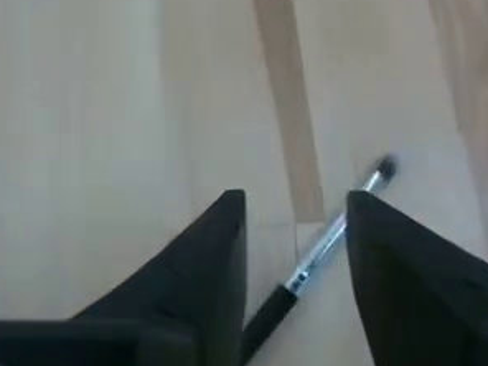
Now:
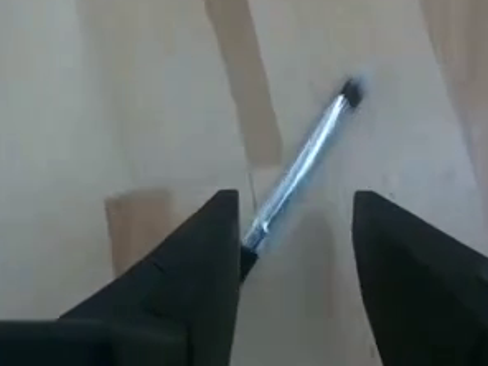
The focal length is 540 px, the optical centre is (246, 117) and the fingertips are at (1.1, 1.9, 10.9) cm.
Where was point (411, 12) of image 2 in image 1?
[443, 103]
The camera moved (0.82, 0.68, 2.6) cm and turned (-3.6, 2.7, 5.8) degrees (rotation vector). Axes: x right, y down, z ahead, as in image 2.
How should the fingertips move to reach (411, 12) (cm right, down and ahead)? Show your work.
Match in image 1: (443, 103)
Lens distortion: small
With the camera's turn undone = (443, 103) rotated by (3.6, -2.7, -5.8) degrees = (411, 51)
Disparity in y = 51 − 12 = 39 px
Pixels from centre = 51 − 117 = -66 px
Depth = (focal length × move down − pixels from centre × move ahead) ÷ disparity = (540 × 0.68 − (-66) × 2.6) ÷ 39 = (367.2 − (-171.6)) ÷ 39 = 538.8 ÷ 39 = 13.8 cm
Right of the camera = (x − centre x) × depth ÷ focal length = (411 − 246) × 13.8 ÷ 540 = 4.2 cm
Down from the camera = (y − centre y) × depth ÷ focal length = (12 − 117) × 13.8 ÷ 540 = -2.7 cm
From the fingertips = (right, down, depth) − fingertips = (4.2, -2.7, 13.8) − (1.1, 1.9, 10.9) = (3.1, -4.6, 2.9) cm
Between the fingers? no
